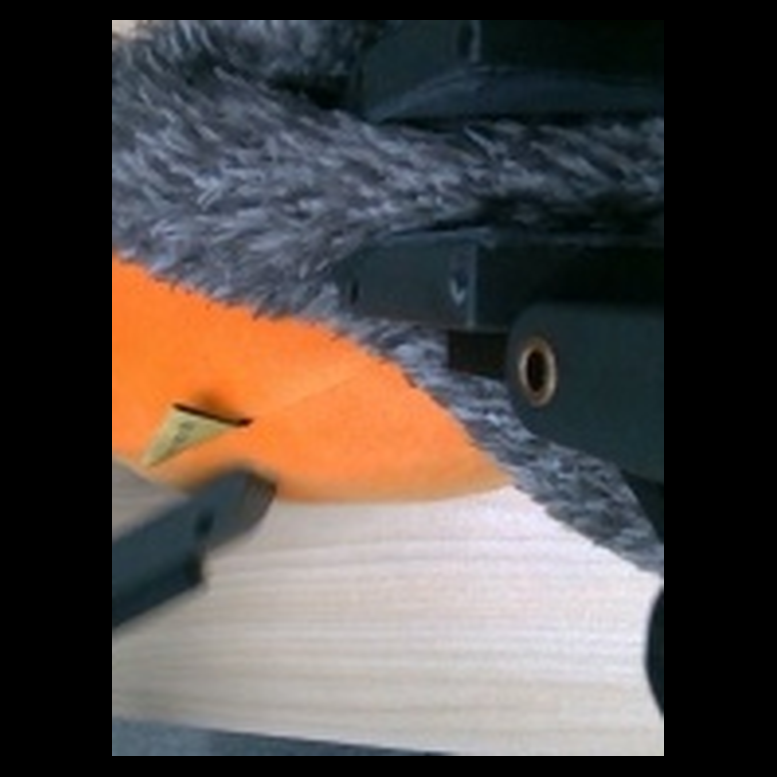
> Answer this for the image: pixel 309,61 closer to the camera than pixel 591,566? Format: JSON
{"value": true}
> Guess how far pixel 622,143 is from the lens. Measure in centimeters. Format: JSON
{"value_cm": 8.0}
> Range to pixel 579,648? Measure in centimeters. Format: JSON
{"value_cm": 21.9}
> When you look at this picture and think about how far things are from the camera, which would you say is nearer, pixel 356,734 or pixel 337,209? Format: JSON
{"value": "pixel 337,209"}
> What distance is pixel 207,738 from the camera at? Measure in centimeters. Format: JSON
{"value_cm": 144.4}
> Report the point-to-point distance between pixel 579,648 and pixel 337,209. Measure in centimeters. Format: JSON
{"value_cm": 16.3}
